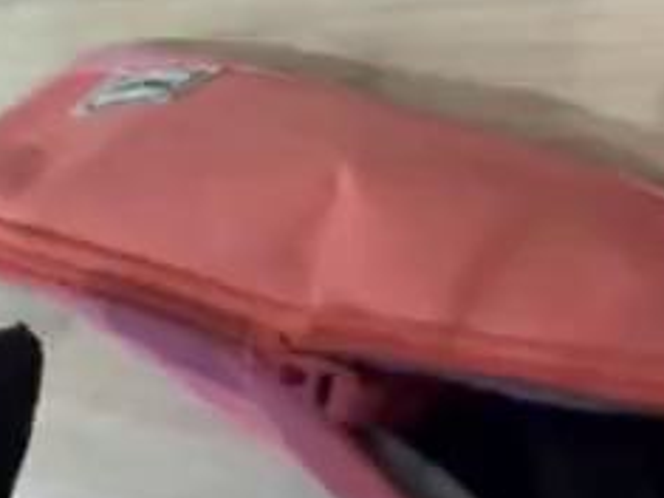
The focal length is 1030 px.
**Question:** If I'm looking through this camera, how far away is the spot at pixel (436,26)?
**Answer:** 25.7 cm

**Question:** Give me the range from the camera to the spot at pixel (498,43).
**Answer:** 25.0 cm

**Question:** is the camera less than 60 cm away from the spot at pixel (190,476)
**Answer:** yes

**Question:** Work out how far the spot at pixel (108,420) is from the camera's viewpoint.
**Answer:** 35.4 cm

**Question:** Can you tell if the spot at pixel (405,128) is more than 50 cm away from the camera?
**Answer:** no

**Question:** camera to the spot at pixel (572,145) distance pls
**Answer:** 24.5 cm

